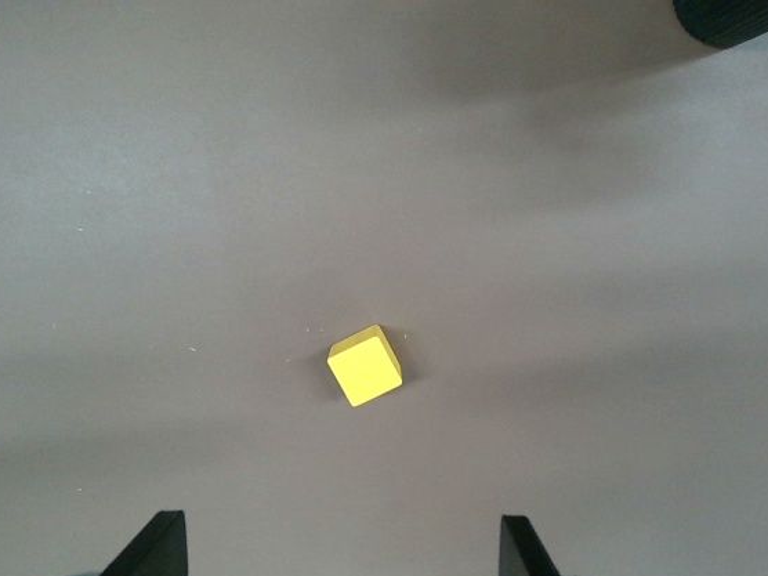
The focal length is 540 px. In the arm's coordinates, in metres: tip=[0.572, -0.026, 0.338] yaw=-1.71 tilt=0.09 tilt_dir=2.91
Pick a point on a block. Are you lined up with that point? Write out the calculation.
Block: pixel (365, 365)
Going straight down, the gripper lands at: (370, 331)
Gap right in the image ≈ -0.003 m
Gap up in the image ≈ -0.026 m
Image right, in the arm's axes = (cos(yaw), sin(yaw)) = (cos(-1.71), sin(-1.71)) = (-0.139, -0.990)
Image up, in the arm's axes = (-sin(yaw), cos(yaw)) = (0.990, -0.139)
Move = gap right × image right + gap up × image up = -0.003 × (-0.139, -0.990) + (-0.026) × (0.990, -0.139) = (-0.025, 0.007) m
New position = tip + move = (0.572, -0.026) + (-0.025, 0.007) = (0.547, -0.019) m
Distance to move = √((-0.025)² + 0.007²) = 0.026 m
Lined up (within 0.02 m)? 0.026 ≥ 0.02, so no
